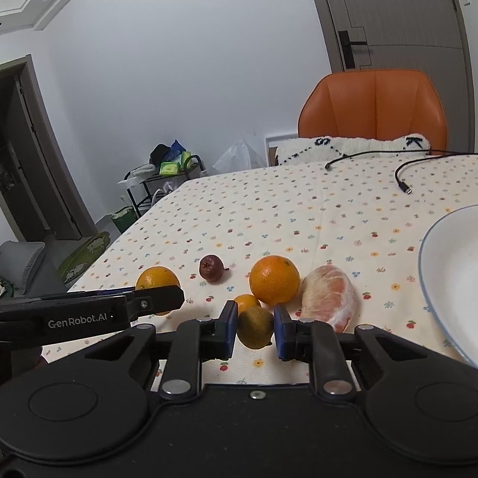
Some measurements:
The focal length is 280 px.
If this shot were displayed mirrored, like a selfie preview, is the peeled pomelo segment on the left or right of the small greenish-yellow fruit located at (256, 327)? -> left
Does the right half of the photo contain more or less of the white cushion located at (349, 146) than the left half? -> more
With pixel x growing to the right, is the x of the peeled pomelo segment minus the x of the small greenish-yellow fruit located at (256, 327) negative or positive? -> positive
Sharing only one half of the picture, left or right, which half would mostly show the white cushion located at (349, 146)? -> right
